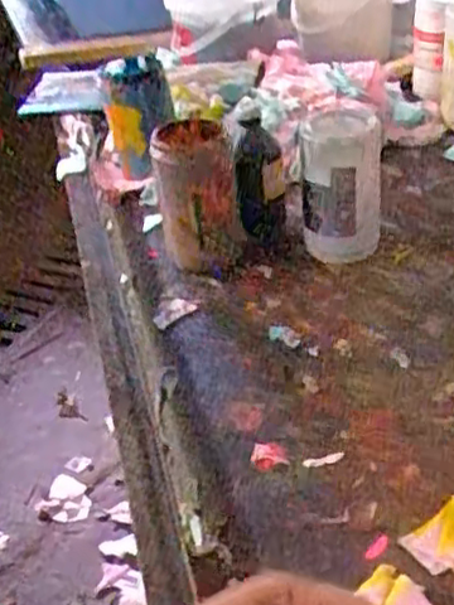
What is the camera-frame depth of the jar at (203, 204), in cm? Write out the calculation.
Edge pixels: (185, 118), (210, 271)
True size across the line of sight ≈ 18.5 cm
Apparent size = √((210 − 185)² + (271 − 118)²) = 155 px
Focal length ≈ 810 px
Depth = focal length × true size ÷ apparent size = 810 × 18.5 ÷ 155 = 96.7 cm
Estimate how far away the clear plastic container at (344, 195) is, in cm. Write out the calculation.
Edge pixels: (340, 107), (336, 265)
True size across the line of sight ≈ 19.4 cm
Apparent size = √((340 − 336)² + (265 − 107)²) = 158 px
Depth = focal length × true size ÷ apparent size = 810 × 19.4 ÷ 158 = 99.5 cm
